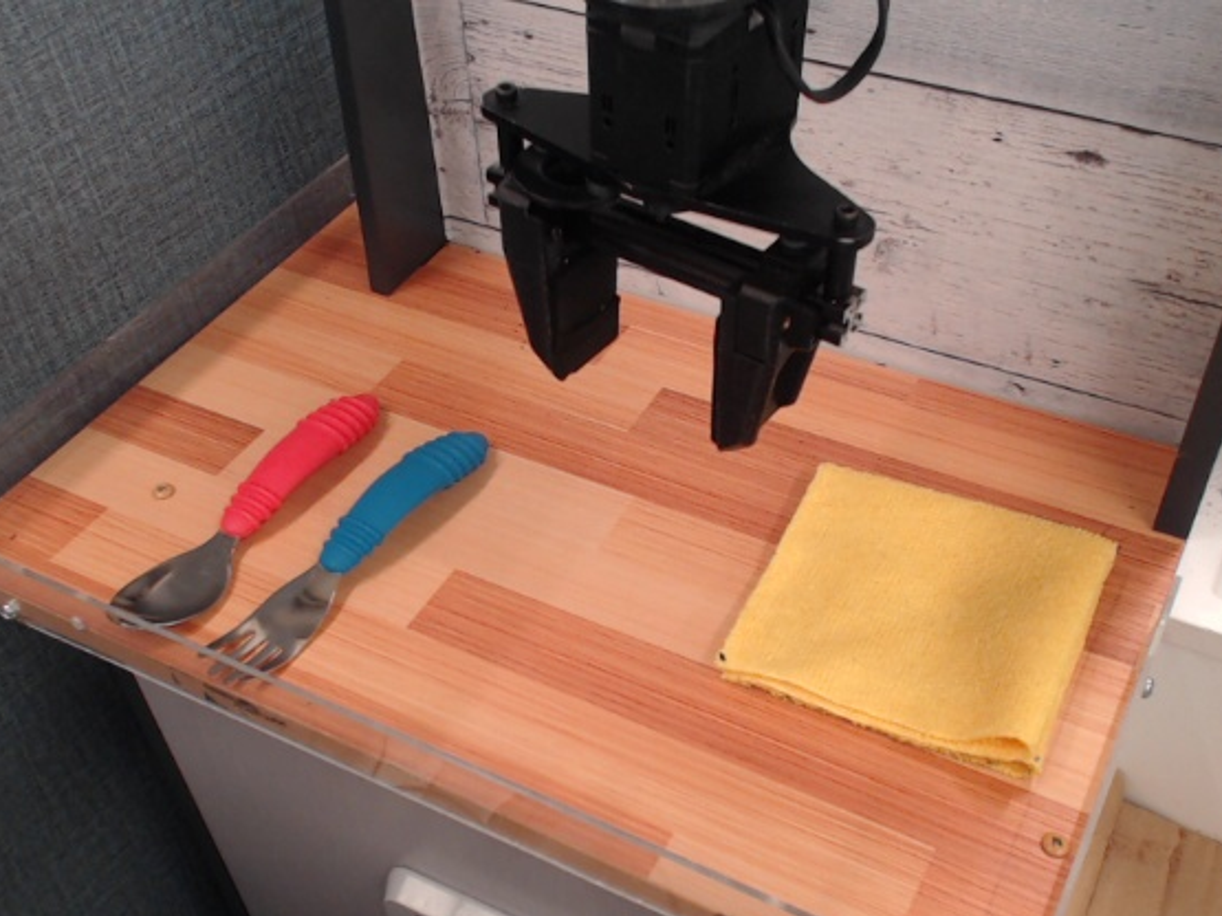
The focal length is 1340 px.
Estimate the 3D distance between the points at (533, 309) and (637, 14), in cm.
9.5
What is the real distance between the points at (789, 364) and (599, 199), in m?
0.061
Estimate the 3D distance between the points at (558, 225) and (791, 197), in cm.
6.0
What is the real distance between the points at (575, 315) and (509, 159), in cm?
4.2
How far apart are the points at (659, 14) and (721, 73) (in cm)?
2.4
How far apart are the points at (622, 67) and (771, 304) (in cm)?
5.8
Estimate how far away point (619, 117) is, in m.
0.286
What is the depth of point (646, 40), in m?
0.269
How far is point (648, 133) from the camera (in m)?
0.284
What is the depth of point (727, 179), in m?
0.293
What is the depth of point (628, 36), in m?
0.271
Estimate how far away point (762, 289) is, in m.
0.290
